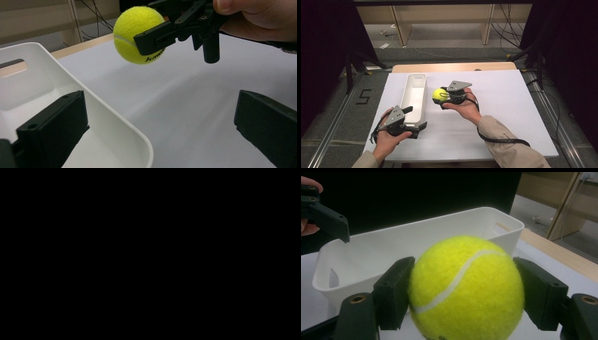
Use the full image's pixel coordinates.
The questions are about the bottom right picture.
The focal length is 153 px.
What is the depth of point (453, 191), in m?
1.06
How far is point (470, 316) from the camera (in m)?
0.06
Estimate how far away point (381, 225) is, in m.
0.98
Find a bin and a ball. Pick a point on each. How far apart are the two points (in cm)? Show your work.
Bin: pixel (405, 245), depth ~ 25.6 cm
Ball: pixel (465, 284), depth ~ 5.7 cm
Difference across the image ~ 8.4 cm
Depth difference = 25.6 - 5.7 = 19.9 cm
Straight-line distance = sqrt(difference across the image**2 + depth difference**2) = sqrt(8.4**2 + 19.9**2) = 21.6 cm
